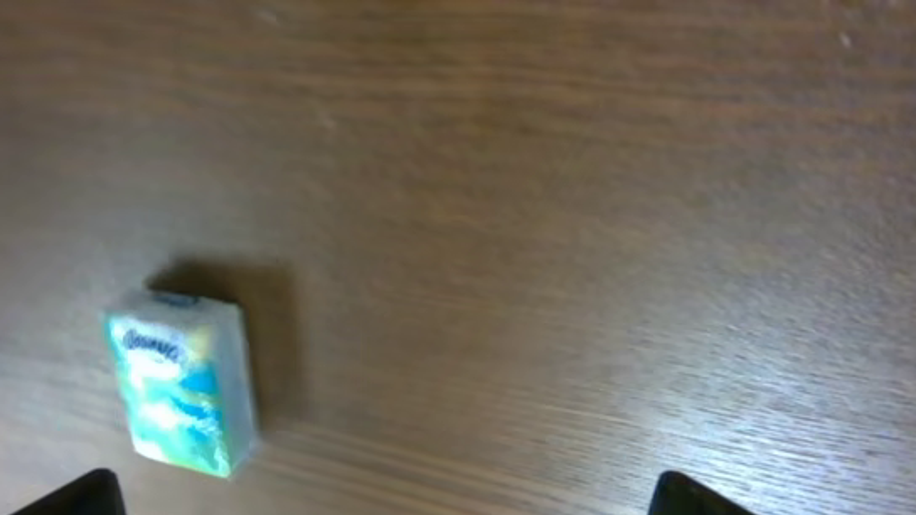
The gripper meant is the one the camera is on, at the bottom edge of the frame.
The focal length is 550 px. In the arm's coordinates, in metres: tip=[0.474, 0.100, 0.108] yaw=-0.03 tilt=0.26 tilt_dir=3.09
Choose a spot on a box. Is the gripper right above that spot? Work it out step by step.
Box: pixel (175, 337)
Spot straight below the gripper: (462, 274)
Offset right in the image ≈ -0.104 m
Offset up in the image ≈ -0.027 m
Image right, in the arm's axes = (cos(yaw), sin(yaw)) = (cos(-0.03), sin(-0.03)) = (1.000, -0.030)
Image up, in the arm's axes = (-sin(yaw), cos(yaw)) = (0.030, 1.000)
Move = offset right * image right + offset up * image up = -0.104 * (1.000, -0.030) + (-0.027) * (0.030, 1.000) = (-0.105, -0.024) m
New position = tip + move = (0.474, 0.100) + (-0.105, -0.024) = (0.369, 0.076) m
Distance to move = sqrt((-0.105)^2 + (-0.024)^2) = 0.108 m
Lined up (within 0.02 m)? 0.108 >= 0.02, so no
